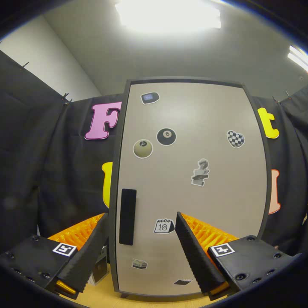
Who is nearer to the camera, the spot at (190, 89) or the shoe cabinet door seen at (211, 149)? the shoe cabinet door seen at (211, 149)
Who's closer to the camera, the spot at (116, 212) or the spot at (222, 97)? the spot at (116, 212)
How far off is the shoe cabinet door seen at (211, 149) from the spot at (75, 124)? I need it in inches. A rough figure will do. 38 inches
